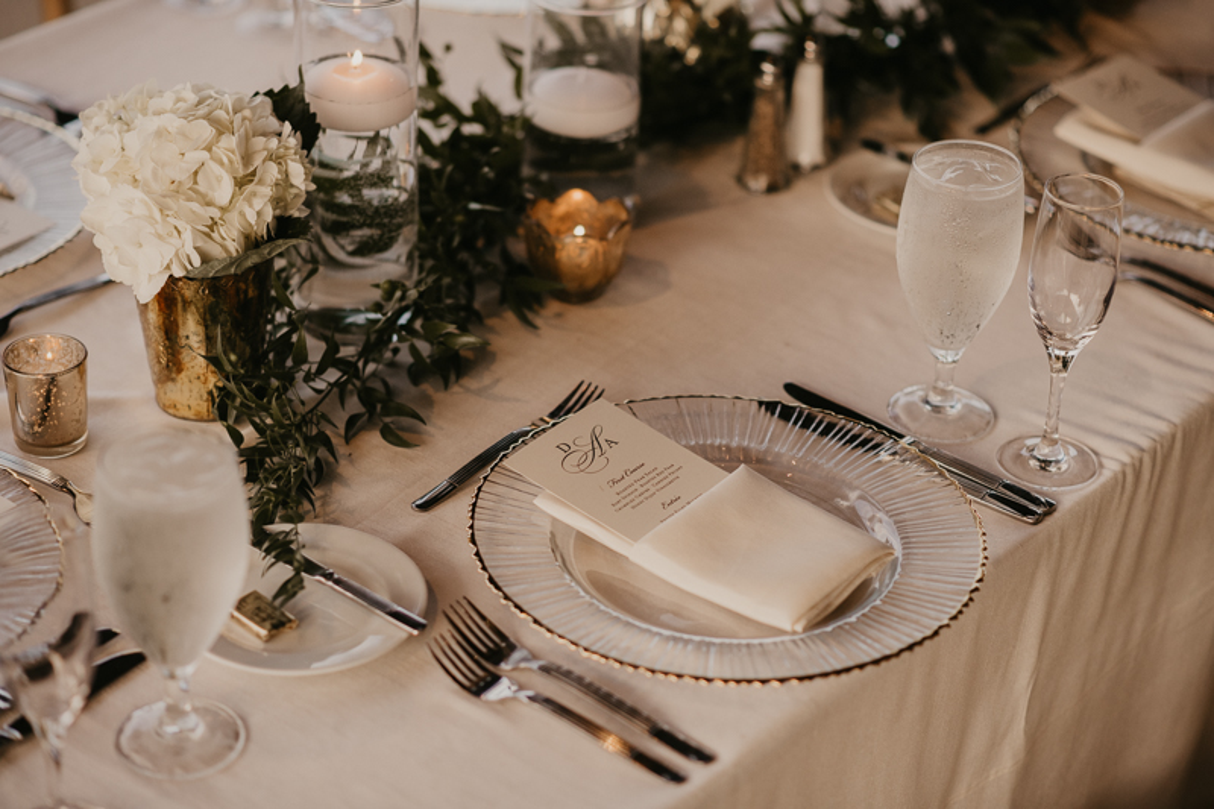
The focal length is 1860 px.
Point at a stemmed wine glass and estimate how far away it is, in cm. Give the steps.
Pixel: (172, 585)
Edge pixels: (166, 433), (181, 776)
Size in the image = sqrt((181 - 166)^2 + (776 - 433)^2) = 343 px
Real size ≈ 18.4 cm
Distance from the camera = focal length * real size / size in the image = 1860 * 18.4 / 343 = 99.8 cm
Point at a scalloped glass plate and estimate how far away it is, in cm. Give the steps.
Pixel: (706, 629)
Edge pixels: (483, 569), (984, 533)
Size in the image = sqrt((984 - 483)^2 + (569 - 533)^2) = 502 px
Real size ≈ 31.7 cm
Distance from the camera = focal length * real size / size in the image = 1860 * 31.7 / 502 = 117.5 cm
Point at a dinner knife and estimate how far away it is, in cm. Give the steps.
Pixel: (952, 465)
Edge pixels: (788, 383), (1049, 513)
Size in the image = sqrt((1049 - 788)^2 + (513 - 383)^2) = 292 px
Real size ≈ 20.3 cm
Distance from the camera = focal length * real size / size in the image = 1860 * 20.3 / 292 = 129.3 cm
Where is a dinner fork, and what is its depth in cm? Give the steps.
Pixel: (522, 657)
Edge pixels: (443, 612), (713, 758)
Size in the image = sqrt((713 - 443)^2 + (758 - 612)^2) = 307 px
Real size ≈ 18.7 cm
Distance from the camera = focal length * real size / size in the image = 1860 * 18.7 / 307 = 113.3 cm
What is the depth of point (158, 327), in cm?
131.8
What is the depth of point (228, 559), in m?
1.002
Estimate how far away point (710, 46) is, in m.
1.854
